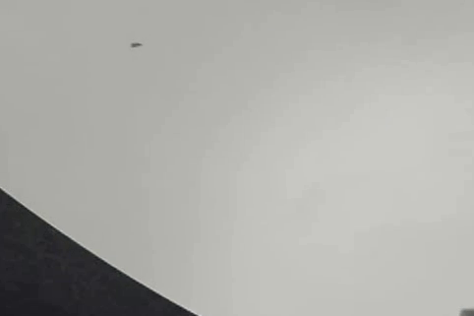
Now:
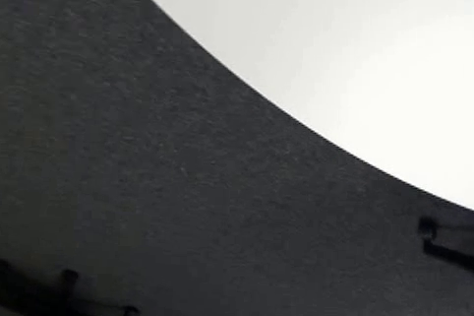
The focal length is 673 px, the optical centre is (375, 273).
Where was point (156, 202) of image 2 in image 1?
[83, 262]
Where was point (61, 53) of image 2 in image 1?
out of view
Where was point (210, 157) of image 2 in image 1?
hidden
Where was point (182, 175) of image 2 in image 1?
hidden
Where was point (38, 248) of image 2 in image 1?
out of view
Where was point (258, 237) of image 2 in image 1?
hidden
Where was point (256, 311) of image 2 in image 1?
out of view
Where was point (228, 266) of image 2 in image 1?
out of view
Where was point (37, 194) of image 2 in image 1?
out of view
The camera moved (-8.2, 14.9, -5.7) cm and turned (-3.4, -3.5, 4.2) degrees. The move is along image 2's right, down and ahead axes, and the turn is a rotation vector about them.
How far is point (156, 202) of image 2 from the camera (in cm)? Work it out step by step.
In image 1: (83, 262)
Lens distortion: small
With the camera's turn undone = (83, 262) rotated by (3.4, 3.5, -4.2) degrees = (129, 242)
Disparity in y = 242 − 202 = 40 px
Pixels from centre = 242 − 273 = -31 px
Depth = (focal length × move down − pixels from centre × move ahead) / disparity = (673 × 14.9 − (-31) × (-5.7)) / 40 = (10027.7 − 176.7) / 40 = 9851 / 40 = 246.3 cm
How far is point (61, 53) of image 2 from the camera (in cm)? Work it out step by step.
In image 1: out of view, so can't triangulate
Depth ≈ 183.7 cm
